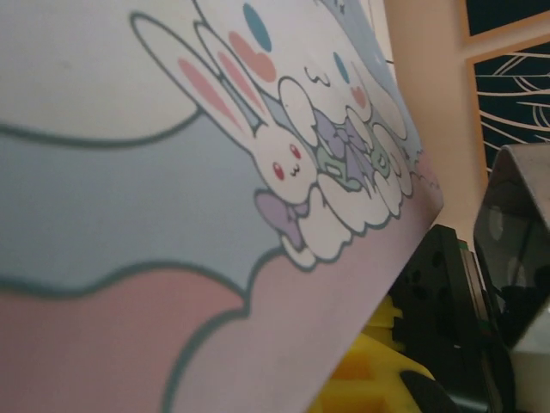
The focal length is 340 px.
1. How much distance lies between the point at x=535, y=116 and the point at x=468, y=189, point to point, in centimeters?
14.6 centimeters
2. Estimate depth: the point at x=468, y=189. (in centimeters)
59.8 centimeters
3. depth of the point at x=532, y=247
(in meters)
0.084 meters
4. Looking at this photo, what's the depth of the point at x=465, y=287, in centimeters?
12.7 centimeters
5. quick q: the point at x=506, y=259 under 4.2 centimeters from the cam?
nope
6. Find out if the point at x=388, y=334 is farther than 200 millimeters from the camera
nope
